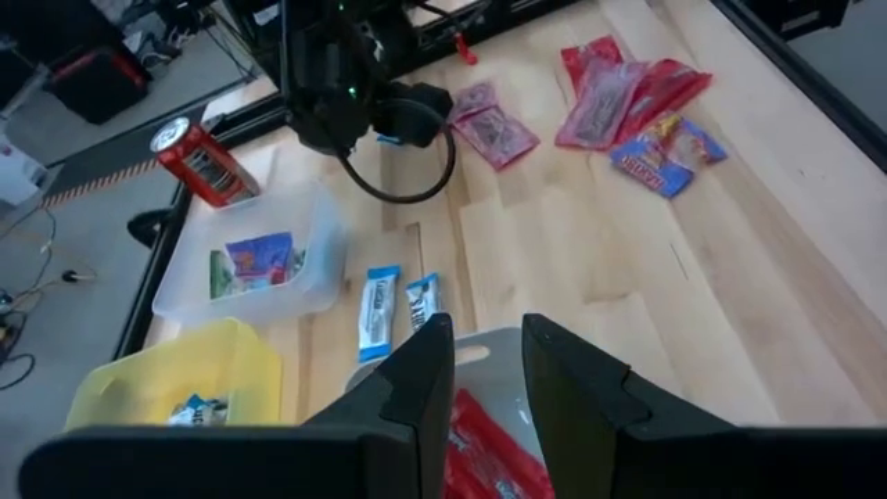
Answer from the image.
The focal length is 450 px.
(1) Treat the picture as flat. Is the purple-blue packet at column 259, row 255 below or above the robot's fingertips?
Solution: above
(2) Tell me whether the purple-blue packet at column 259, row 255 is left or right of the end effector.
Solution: left
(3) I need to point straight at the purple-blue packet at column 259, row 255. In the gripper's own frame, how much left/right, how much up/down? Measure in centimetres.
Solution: 21.6 centimetres to the left and 11.4 centimetres down
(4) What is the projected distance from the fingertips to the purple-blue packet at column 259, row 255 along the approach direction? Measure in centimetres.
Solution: approx. 36.2 centimetres
